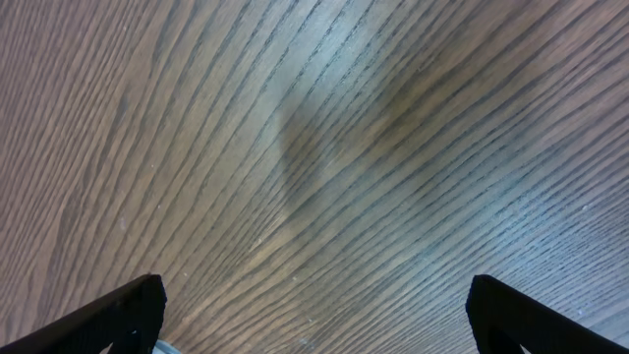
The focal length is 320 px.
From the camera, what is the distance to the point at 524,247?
0.560 ft

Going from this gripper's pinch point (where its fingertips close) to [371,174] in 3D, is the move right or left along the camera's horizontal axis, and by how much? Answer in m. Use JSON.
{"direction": "right", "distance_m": 0.033}

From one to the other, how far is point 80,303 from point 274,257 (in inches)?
7.38

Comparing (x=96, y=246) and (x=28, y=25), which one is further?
(x=96, y=246)

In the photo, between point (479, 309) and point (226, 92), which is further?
point (226, 92)

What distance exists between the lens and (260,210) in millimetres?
197

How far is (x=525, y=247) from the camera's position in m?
0.171

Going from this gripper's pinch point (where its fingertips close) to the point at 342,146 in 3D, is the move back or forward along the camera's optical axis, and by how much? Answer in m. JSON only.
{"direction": "forward", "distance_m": 0.078}

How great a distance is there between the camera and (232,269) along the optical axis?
0.217m

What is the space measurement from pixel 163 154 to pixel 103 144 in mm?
43

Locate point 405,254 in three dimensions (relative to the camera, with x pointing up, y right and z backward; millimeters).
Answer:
(-46, 55, -186)

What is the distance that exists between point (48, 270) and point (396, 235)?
0.277 meters

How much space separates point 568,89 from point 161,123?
0.692ft

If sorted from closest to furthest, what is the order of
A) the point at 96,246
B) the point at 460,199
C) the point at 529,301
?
1. the point at 529,301
2. the point at 460,199
3. the point at 96,246

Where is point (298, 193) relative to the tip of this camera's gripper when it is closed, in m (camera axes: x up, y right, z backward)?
(0.025, -0.008, -0.092)

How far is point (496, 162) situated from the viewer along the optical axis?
0.159m

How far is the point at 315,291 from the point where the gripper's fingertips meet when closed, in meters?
0.122

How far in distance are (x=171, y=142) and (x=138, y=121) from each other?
2.4cm

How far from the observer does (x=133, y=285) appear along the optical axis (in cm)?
8.2

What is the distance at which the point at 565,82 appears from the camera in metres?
0.141

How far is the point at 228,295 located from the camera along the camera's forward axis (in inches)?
8.91

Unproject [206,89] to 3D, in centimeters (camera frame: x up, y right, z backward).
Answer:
(4.8, -5.8, -17.7)

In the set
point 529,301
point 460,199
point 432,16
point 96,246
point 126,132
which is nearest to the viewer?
point 529,301

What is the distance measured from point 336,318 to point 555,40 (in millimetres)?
194

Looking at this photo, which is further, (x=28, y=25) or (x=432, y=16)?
(x=28, y=25)

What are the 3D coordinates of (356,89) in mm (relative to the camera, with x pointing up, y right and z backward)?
(43, 22, -161)

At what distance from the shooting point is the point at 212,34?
166 mm
